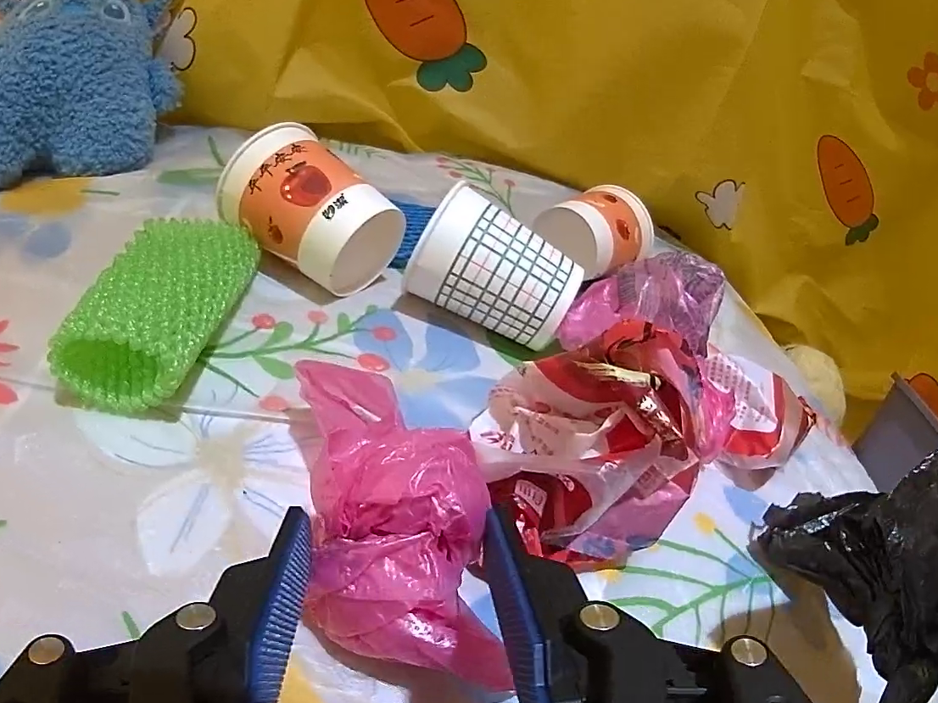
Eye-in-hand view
If this photo were mirrored horizontally, which would appear on the right, the white grid-print cup located at column 477, row 261 or the orange apple-print cup located at column 303, row 204? Answer: the orange apple-print cup
A mislabeled point sits on the orange apple-print cup located at column 303, row 204 although it was supposed to mark the white grid-print cup located at column 477, row 261. Is the mistake an offset to the right or left? Answer: left
